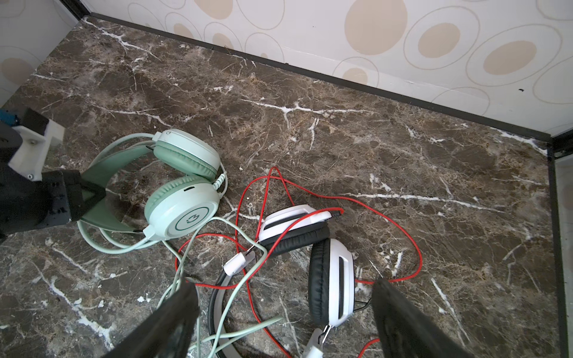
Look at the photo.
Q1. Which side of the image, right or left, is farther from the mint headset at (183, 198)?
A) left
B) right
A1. B) right

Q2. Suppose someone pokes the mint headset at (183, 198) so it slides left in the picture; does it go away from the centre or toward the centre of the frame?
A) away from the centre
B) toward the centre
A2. A) away from the centre

